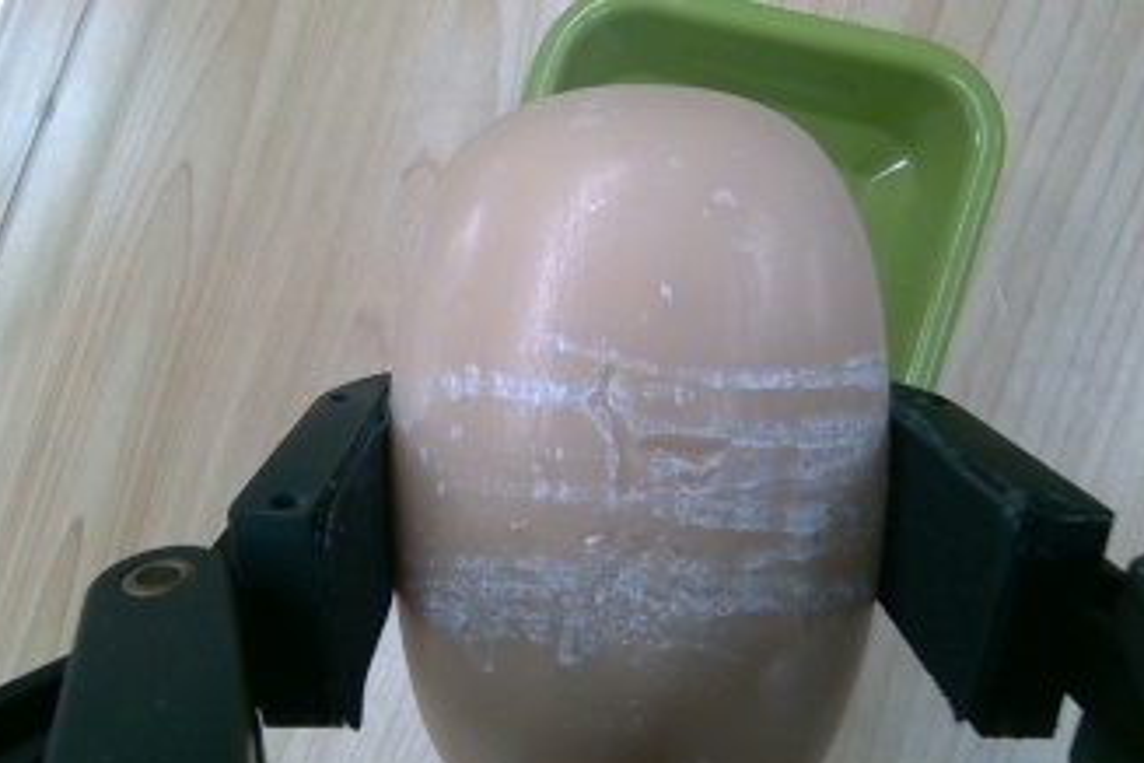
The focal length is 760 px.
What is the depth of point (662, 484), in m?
0.073
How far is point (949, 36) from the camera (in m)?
0.176
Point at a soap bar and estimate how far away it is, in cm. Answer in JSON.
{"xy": [638, 397], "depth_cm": 7.2}
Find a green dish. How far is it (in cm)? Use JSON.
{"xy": [890, 99], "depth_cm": 15.2}
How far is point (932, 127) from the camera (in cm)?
14.9
